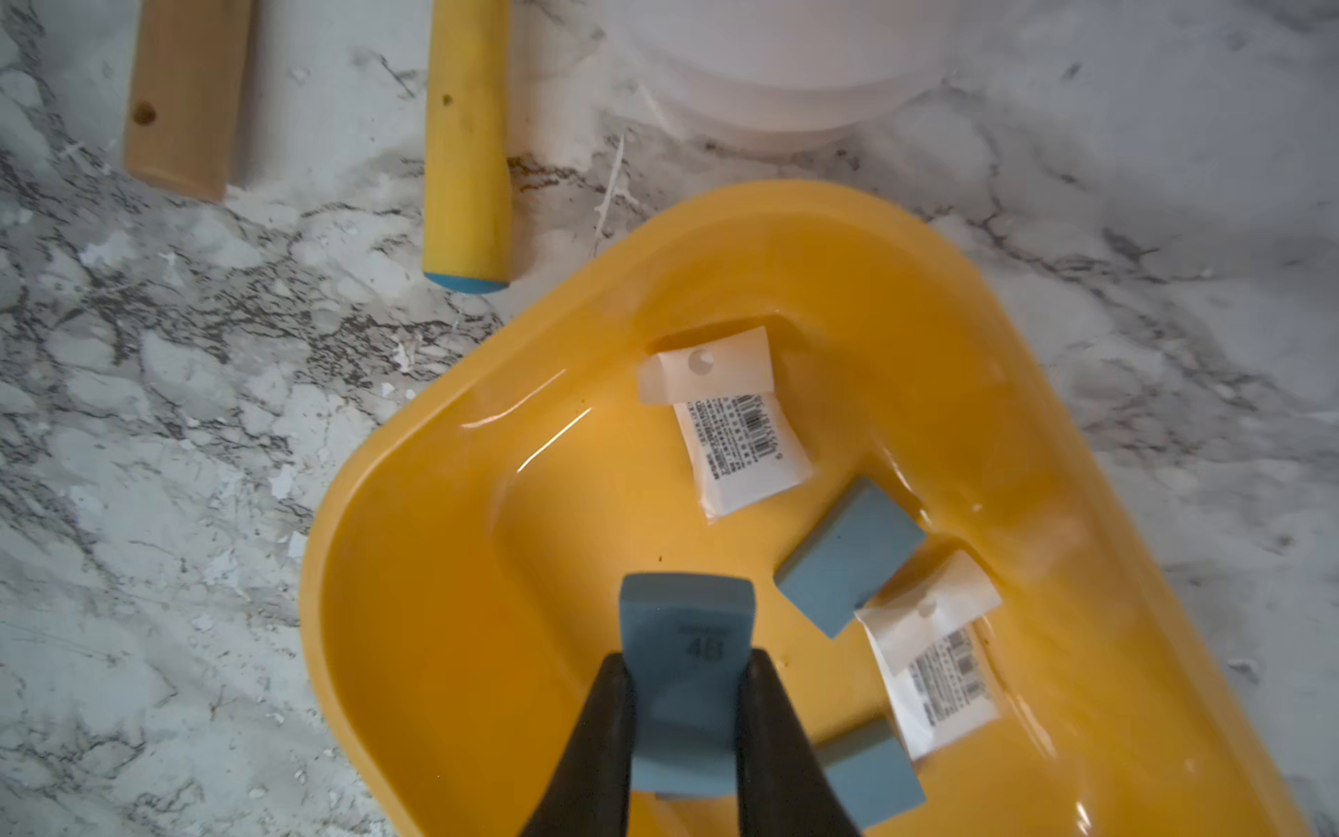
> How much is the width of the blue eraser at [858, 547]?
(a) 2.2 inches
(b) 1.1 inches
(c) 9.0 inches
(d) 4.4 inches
b
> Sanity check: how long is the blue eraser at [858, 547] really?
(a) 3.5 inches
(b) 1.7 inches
b
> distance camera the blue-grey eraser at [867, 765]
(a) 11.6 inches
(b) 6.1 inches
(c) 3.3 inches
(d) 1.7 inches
b
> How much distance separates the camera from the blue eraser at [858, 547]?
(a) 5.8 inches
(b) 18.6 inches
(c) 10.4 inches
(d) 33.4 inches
a
